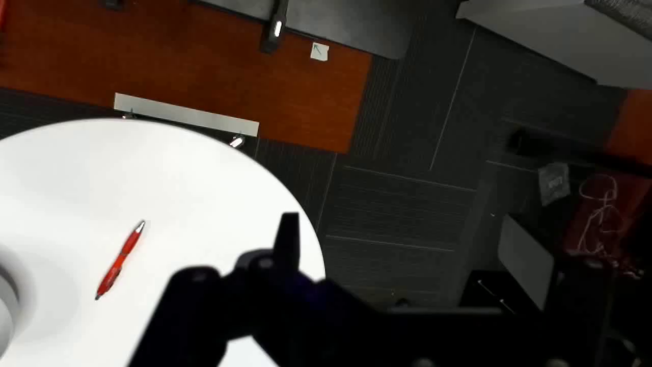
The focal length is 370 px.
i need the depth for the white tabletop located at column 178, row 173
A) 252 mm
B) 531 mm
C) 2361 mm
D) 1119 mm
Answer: B
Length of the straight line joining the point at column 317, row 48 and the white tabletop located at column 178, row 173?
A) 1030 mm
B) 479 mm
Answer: A
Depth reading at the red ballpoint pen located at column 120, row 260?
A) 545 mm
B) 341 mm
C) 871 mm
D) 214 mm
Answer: A
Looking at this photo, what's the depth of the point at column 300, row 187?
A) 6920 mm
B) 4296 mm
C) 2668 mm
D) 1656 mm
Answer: D
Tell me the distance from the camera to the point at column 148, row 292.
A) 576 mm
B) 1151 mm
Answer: A
